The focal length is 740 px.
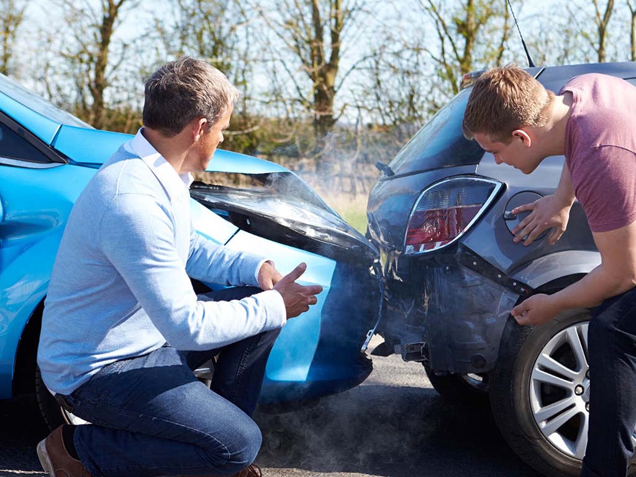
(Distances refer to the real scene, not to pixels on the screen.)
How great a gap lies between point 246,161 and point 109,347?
1.12m

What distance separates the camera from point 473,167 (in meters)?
2.77

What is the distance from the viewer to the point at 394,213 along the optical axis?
312 cm

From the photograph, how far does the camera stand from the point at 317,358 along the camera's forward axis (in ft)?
9.01

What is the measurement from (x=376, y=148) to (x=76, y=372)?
331 inches

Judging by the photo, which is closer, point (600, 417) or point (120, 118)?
point (600, 417)

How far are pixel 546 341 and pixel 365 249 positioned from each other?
2.47ft

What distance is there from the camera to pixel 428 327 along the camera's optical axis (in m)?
2.80

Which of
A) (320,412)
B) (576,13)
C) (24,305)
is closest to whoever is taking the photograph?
(24,305)

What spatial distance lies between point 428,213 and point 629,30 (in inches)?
316

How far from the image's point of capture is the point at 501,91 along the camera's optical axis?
84.4 inches

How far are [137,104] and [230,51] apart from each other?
5.13ft

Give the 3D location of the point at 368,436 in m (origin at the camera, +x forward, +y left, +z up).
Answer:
(3.21, -0.22, -0.86)

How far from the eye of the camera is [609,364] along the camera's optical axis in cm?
213

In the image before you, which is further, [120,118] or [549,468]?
[120,118]

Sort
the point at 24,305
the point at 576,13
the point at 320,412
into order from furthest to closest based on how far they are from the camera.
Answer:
the point at 576,13
the point at 320,412
the point at 24,305

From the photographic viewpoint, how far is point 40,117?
2.72 metres

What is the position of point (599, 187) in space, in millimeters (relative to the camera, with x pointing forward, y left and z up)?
(2002, -760, 138)

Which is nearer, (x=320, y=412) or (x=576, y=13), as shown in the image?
(x=320, y=412)

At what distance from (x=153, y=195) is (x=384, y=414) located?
6.38ft

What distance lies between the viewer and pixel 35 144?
8.55 ft

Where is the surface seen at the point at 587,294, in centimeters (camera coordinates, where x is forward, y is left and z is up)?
(218, -79, -16)

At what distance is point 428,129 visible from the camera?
3350 millimetres
